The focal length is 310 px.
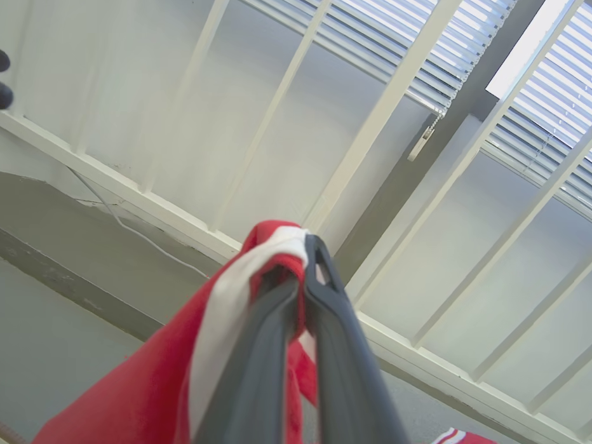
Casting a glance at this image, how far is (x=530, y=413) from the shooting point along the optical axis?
0.807 m

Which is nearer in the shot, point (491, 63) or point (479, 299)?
point (491, 63)

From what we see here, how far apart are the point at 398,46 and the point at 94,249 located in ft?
3.038

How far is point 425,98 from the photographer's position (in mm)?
746

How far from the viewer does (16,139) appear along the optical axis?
763mm

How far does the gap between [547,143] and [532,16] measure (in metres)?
0.281

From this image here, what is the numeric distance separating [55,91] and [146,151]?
0.275m

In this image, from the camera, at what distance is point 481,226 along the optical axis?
883mm

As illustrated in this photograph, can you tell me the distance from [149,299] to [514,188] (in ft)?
3.281

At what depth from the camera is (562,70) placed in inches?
26.46

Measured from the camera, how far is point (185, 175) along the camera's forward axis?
922 mm

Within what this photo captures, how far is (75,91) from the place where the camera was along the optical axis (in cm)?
82.9

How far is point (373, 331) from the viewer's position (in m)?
0.806

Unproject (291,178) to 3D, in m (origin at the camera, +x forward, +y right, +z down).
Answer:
(0.957, -0.012, -0.136)

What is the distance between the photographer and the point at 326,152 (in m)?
0.924

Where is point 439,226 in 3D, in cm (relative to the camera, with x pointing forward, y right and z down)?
(90.2, 41.4, 1.3)

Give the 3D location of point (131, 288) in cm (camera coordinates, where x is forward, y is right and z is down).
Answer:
(77.9, -42.0, 16.9)

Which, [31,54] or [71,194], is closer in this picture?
[31,54]

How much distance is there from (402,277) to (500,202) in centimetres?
34.2

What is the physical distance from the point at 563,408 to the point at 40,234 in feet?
4.760
